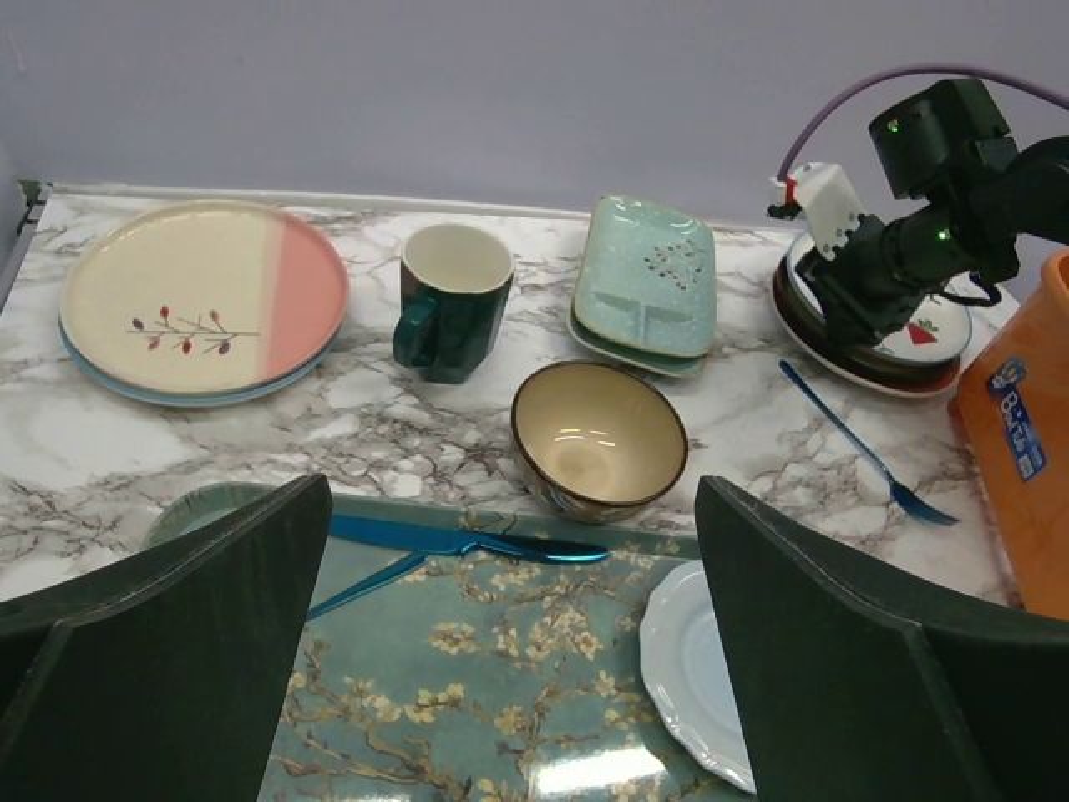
Between the cream-and-pink plate at pixel (209, 296) and the dark green mug at pixel (458, 268), how far is it, in millimetres? Answer: 211 mm
How wide does the hand have to open to take the dark green mug at pixel (458, 268), in millimetres? Answer: 75 mm
Report the depth value at the cream-and-pink plate at pixel (209, 296). In millimetres, please. Answer: 523 mm
Can you estimate how long the dark green mug at pixel (458, 268) is, in millimetres? Answer: 124 mm
